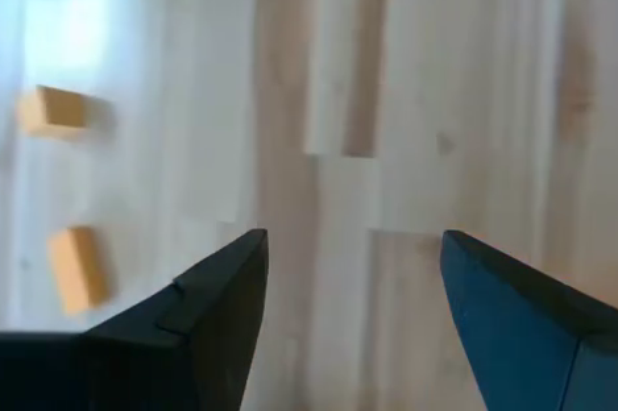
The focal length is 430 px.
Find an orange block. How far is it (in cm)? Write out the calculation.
Location: (73, 245)
Edge pixels: (68, 229), (86, 308)
Span in the image = √((86 − 68)² + (308 − 229)²) = 81 px
Real span ≈ 5.9 cm
Distance from the camera = focal length × real span / span in the image = 430 × 5.9 / 81 = 31.3 cm
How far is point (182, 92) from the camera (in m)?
0.293
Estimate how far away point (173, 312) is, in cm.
6.4
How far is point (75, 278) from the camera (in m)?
0.312
